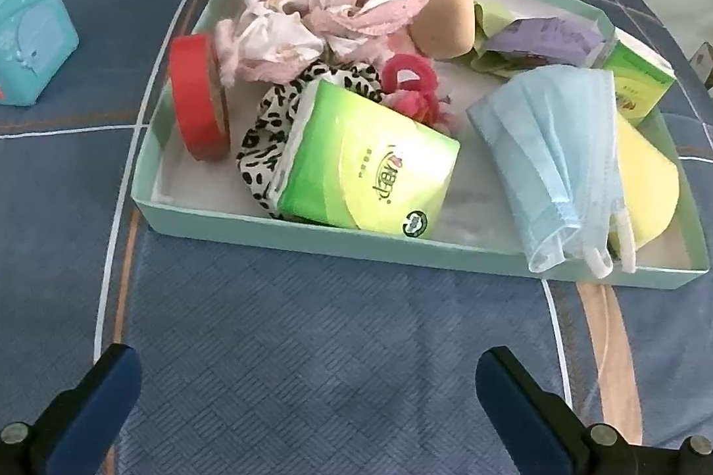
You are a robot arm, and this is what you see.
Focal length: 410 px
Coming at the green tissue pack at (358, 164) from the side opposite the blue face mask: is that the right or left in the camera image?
left
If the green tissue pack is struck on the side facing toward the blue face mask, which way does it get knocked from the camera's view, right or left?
left
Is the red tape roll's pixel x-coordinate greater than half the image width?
no
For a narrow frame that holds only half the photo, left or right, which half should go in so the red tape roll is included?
left
